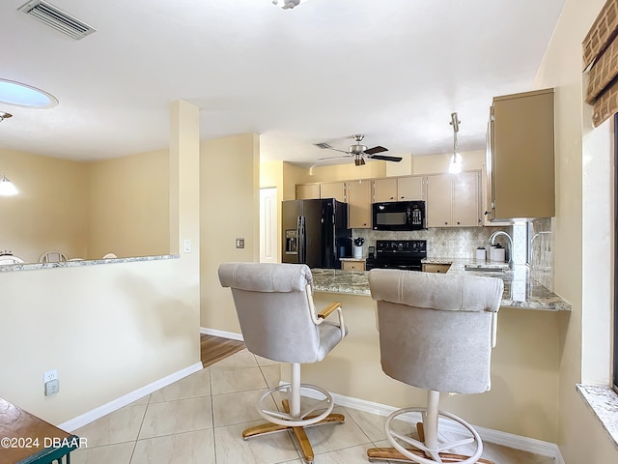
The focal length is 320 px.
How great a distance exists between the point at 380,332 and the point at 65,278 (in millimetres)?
1986

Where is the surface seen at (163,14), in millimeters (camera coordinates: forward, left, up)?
(1769, 810, 1209)

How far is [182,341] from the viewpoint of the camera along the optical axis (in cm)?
284

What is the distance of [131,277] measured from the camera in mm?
2436

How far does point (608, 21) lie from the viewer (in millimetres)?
1034

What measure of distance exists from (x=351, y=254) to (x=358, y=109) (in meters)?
2.74

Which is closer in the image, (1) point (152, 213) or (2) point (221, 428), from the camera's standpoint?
(2) point (221, 428)

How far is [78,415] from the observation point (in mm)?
2059

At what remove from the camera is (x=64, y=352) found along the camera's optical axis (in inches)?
79.4

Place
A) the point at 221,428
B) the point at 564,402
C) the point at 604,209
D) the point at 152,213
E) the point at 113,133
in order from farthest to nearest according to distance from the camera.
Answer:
the point at 152,213 > the point at 113,133 > the point at 221,428 > the point at 564,402 > the point at 604,209

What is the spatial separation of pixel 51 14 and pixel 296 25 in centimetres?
133

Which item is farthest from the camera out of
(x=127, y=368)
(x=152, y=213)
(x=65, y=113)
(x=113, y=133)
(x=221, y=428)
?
(x=152, y=213)

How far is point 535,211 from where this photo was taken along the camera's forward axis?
1.83m

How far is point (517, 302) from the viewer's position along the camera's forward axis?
4.98 ft

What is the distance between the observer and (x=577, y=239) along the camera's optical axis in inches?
54.5

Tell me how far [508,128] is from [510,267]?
74.3 inches

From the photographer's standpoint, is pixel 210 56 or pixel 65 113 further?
pixel 65 113

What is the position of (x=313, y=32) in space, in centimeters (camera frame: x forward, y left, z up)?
(192, -3, 121)

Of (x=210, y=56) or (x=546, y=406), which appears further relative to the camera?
(x=210, y=56)

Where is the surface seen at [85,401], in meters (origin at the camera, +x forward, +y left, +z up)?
(2.10, 1.48, -1.12)

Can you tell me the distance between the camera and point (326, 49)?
6.89 feet

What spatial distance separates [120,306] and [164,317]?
1.34 feet

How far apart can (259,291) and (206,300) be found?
2741mm
